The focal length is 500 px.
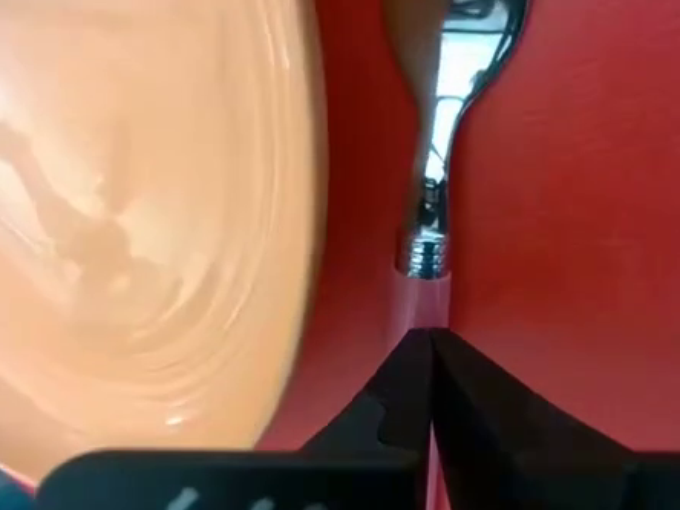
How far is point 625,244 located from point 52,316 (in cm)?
18.6

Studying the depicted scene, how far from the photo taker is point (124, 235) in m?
0.150

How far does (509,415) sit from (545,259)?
0.135ft

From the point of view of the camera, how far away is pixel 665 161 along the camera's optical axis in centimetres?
7.9

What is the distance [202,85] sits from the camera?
0.118m

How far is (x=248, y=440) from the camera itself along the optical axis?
5.75 inches

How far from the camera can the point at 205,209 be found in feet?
0.429

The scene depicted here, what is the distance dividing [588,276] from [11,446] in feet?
0.697

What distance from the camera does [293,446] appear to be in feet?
0.497

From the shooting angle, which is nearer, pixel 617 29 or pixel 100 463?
pixel 100 463

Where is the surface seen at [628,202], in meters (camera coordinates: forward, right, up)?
(0.084, 0.051, 0.009)

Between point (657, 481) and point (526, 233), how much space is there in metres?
0.067

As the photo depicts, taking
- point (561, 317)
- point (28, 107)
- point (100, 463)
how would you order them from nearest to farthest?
point (100, 463) → point (561, 317) → point (28, 107)

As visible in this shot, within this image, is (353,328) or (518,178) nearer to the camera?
(518,178)

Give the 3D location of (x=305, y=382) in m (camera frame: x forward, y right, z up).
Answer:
(0.139, -0.009, -0.035)

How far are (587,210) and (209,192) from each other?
88 millimetres

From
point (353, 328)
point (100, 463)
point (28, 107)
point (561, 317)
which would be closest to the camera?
point (100, 463)

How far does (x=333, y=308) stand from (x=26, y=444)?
14.8cm

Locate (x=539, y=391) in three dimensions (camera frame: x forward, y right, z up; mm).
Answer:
(105, 44, -30)

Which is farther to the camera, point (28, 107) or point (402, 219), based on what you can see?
point (28, 107)

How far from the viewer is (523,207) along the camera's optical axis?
0.308ft

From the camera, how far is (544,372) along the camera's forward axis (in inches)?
4.07

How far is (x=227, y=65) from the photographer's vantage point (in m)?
0.112
